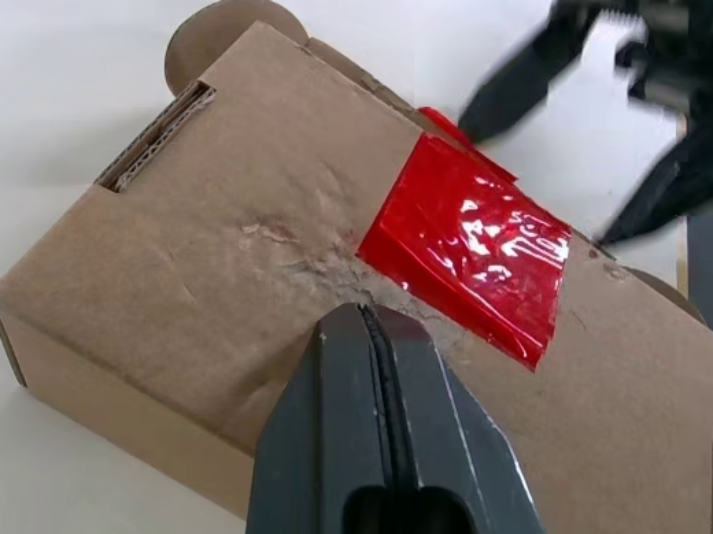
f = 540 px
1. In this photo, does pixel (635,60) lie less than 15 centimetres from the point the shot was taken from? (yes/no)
no
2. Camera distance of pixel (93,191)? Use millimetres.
98 millimetres
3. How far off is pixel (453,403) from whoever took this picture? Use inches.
2.7 inches
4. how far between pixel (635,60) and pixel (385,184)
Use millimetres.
135 millimetres
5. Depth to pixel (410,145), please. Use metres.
0.135 metres
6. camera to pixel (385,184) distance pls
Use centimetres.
12.6 centimetres
